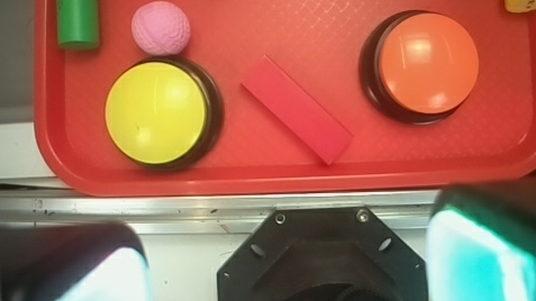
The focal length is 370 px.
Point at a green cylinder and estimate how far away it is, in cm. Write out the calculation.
Position in the image: (79, 5)
Edge pixels: (57, 6), (98, 6)
Size in the image = 98 − 57 = 41 px
Real size ≈ 2.9 cm
Distance from the camera = focal length × real size / size in the image = 370 × 2.9 / 41 = 26.2 cm
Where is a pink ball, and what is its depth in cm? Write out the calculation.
Position in the image: (160, 27)
Edge pixels: (132, 28), (190, 28)
Size in the image = 190 − 132 = 58 px
Real size ≈ 4.1 cm
Distance from the camera = focal length × real size / size in the image = 370 × 4.1 / 58 = 26.2 cm
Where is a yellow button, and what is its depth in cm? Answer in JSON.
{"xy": [160, 113], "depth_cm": 25.5}
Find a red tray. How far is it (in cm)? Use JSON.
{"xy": [62, 163], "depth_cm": 28.0}
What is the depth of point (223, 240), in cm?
29.5
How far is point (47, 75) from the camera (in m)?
0.282
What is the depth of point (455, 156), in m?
0.301
